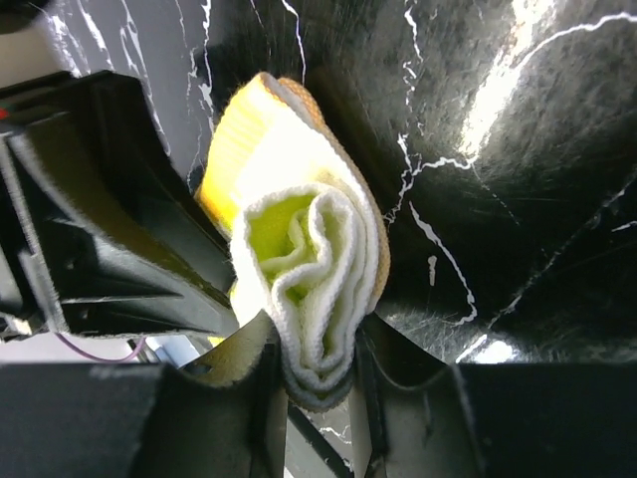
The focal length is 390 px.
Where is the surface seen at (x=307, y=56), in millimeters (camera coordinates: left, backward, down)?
(5, -114, -55)

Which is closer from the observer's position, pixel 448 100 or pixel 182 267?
pixel 448 100

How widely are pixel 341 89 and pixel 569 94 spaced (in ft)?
0.19

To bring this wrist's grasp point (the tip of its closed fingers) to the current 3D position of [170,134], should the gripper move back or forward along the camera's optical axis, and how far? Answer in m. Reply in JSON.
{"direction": "forward", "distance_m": 0.072}

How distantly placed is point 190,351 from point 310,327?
0.48m

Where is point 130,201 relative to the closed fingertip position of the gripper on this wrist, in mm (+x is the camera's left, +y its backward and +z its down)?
(82, -21, -38)

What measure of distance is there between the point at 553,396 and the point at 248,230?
0.307ft

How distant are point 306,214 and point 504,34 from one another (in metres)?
0.07

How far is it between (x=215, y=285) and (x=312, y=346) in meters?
0.09

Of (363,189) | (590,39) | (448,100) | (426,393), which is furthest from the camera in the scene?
(363,189)

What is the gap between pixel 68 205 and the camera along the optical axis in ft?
0.44

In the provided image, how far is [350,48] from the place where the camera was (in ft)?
0.33

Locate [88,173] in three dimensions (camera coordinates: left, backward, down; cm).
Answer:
(8.6, -14.2, -2.5)

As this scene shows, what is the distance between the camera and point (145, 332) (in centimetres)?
17.5

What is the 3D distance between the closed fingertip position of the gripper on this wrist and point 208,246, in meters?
0.06

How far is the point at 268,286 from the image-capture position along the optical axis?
11.0cm

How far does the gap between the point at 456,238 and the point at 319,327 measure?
43mm

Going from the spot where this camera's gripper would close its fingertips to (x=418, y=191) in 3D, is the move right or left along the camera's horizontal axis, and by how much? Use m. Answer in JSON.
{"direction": "right", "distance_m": 0.028}

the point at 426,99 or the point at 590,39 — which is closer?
the point at 590,39

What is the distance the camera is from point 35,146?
0.12m

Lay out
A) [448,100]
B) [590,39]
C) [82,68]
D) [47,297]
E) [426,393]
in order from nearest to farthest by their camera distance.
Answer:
1. [426,393]
2. [590,39]
3. [448,100]
4. [47,297]
5. [82,68]

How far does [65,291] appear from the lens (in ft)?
0.52

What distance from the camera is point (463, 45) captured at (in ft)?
0.26

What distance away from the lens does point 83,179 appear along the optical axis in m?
0.14

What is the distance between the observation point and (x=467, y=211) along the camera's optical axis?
0.321 ft

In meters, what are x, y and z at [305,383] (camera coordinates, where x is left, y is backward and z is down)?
(0.005, -0.105, 0.038)

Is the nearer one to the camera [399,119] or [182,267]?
[399,119]
